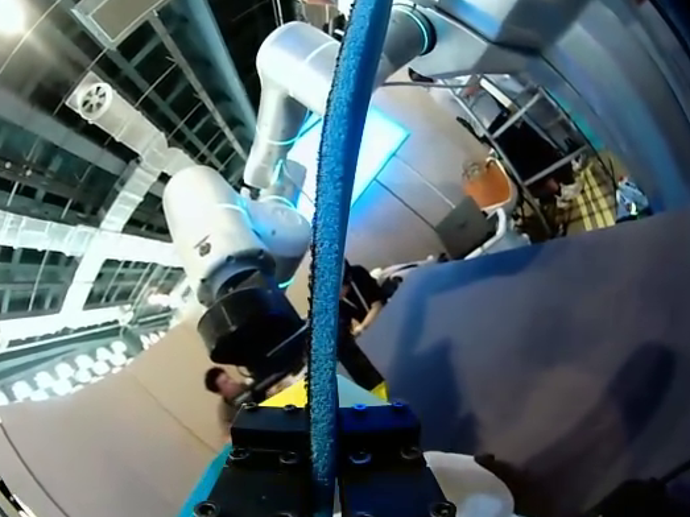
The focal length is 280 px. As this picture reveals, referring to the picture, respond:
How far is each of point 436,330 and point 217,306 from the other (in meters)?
0.462

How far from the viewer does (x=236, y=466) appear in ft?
0.188

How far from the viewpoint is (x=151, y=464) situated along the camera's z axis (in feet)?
4.007

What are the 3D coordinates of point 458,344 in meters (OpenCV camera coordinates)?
(0.190, 0.141, 0.422)

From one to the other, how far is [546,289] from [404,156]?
6.247 ft

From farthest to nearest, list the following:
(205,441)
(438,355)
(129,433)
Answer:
(205,441) > (129,433) > (438,355)

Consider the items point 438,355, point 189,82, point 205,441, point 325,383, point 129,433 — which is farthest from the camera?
point 189,82

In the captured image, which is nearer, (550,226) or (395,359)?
(395,359)

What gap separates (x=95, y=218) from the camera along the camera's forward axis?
11.124 feet

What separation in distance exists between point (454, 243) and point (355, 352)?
4.897ft

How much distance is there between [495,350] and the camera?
32.9 cm

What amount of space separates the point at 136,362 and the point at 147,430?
65.5 cm

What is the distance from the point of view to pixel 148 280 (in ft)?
20.174

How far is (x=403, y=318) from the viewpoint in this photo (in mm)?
764

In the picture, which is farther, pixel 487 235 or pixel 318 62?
pixel 487 235

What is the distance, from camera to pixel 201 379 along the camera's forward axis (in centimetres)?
215.6

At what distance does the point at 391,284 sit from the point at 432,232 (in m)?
0.820

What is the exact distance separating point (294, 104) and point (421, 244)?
6.306 feet

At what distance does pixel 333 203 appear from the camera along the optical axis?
0.195 ft

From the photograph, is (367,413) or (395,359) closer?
(367,413)

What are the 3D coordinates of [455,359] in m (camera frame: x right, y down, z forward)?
(0.178, 0.158, 0.399)

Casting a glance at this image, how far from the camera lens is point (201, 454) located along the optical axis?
5.492 feet

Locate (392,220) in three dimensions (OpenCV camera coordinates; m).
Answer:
(0.383, -0.303, 2.216)
